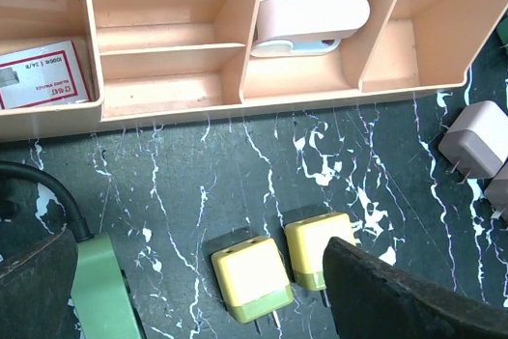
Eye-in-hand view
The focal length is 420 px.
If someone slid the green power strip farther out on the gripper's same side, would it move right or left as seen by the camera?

left

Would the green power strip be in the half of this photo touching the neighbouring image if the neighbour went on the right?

no

